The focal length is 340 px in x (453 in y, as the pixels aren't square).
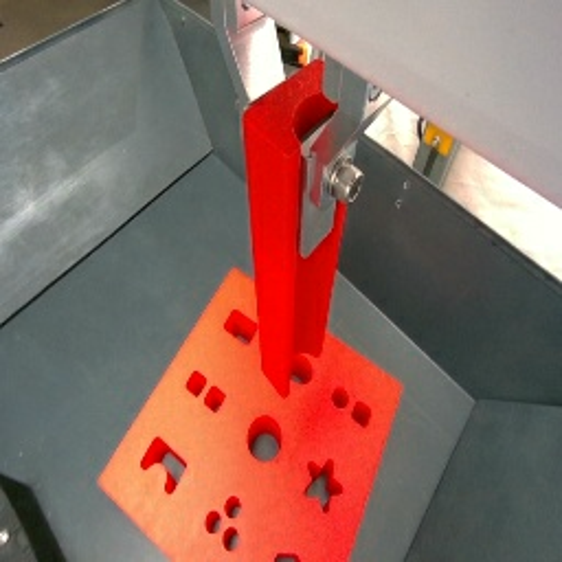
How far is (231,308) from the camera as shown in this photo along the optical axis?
415 millimetres

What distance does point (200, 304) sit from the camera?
0.473m

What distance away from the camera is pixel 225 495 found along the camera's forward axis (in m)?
0.327

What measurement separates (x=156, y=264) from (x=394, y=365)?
0.345 m

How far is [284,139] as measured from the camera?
125mm

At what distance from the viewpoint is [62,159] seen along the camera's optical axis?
0.481 m

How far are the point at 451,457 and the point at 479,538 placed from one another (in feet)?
0.262

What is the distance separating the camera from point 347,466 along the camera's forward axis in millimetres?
341

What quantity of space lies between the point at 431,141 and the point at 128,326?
423 millimetres

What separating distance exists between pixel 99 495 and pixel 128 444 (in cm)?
7.0

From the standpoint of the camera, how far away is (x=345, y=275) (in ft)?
1.633

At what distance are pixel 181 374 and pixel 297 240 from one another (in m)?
0.265

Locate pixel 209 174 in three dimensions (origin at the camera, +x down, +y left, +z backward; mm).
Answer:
(-135, 110, -580)

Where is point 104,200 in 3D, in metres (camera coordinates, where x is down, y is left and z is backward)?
(-0.090, 0.254, -0.508)

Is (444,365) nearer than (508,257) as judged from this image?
No

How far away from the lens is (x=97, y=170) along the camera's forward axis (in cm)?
50.4

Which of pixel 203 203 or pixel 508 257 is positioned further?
pixel 203 203

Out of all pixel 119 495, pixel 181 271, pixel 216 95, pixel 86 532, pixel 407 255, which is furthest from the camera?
pixel 216 95

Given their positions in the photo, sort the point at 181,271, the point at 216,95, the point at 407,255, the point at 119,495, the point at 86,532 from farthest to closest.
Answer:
the point at 216,95 > the point at 181,271 > the point at 407,255 > the point at 86,532 > the point at 119,495

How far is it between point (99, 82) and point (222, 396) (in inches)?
15.68

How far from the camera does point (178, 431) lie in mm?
351

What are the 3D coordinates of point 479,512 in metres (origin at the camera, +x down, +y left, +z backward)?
(0.171, -0.202, -0.334)
